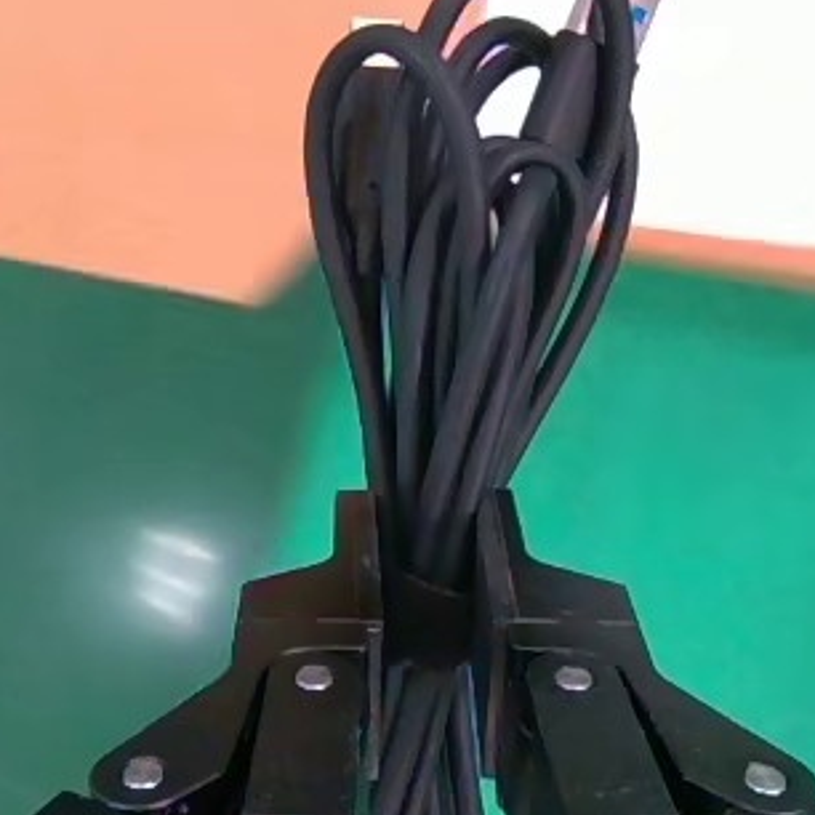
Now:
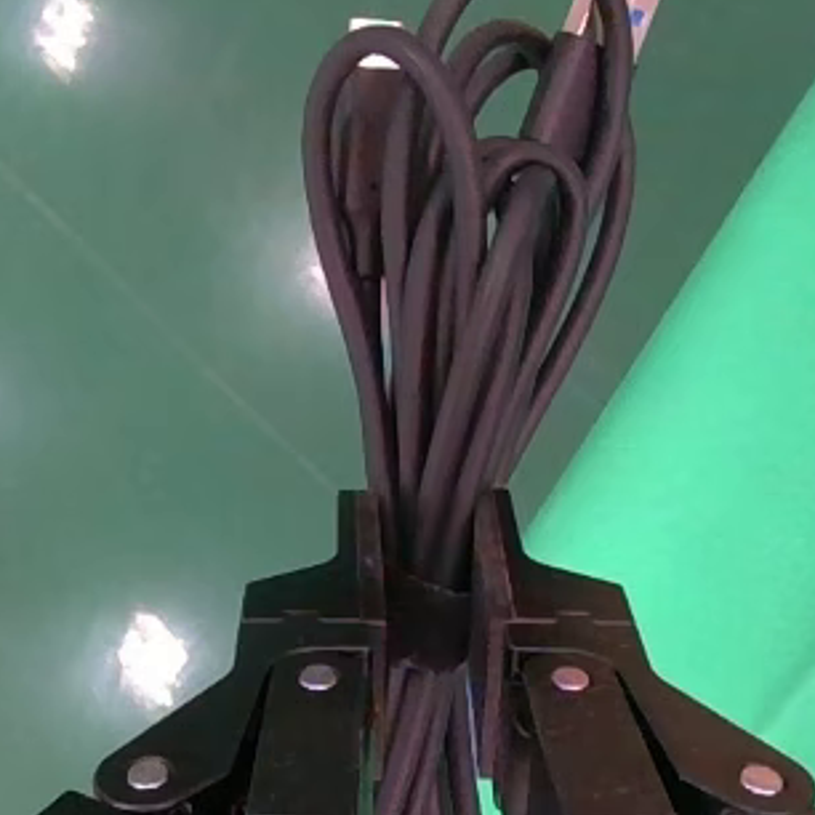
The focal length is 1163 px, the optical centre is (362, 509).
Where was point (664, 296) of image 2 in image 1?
hidden
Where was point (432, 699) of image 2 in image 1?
moved
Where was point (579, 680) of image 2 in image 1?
on the gripper
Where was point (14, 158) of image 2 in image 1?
out of view
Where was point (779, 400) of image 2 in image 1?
out of view
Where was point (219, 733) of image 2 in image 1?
on the gripper
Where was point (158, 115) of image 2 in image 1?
out of view
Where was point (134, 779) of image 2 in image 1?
on the gripper
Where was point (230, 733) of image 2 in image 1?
on the gripper
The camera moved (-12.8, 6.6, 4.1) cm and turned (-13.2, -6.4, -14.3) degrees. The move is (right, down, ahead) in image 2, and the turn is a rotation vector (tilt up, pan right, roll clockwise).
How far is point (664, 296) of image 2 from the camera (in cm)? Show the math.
In image 1: hidden, so can't triangulate
Depth by eye: about 42.4 cm
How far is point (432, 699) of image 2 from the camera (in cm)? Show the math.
In image 1: it moved, so can't triangulate
Depth by eye: about 16.1 cm
